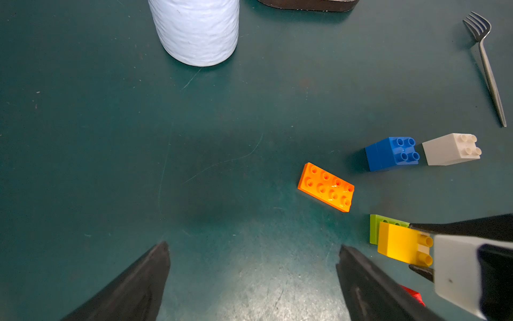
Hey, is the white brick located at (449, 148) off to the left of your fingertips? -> nope
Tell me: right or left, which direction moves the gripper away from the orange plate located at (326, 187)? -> left
